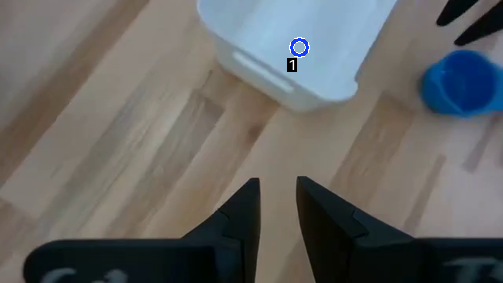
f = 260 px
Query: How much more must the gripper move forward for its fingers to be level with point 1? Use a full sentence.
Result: The axial distance from the jaws to point 1 is 19.4 centimeters.
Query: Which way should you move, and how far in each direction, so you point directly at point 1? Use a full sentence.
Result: Centering the claw on point 1 means moving it 3.8 centimeters to the right and 5.9 centimeters up.
